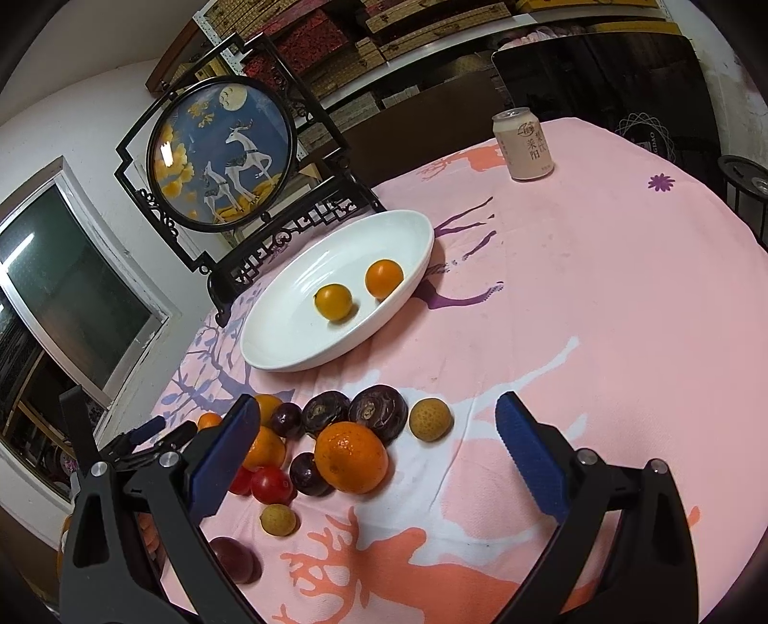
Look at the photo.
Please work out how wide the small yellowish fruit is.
Looks like 2.6 cm.
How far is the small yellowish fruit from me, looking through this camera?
Maybe 15.9 cm.
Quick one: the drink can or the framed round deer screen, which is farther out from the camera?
I'd go with the framed round deer screen.
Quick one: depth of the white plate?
Maybe 32.6 cm.
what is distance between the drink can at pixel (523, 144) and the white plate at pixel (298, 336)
Looks like 35.6 cm.
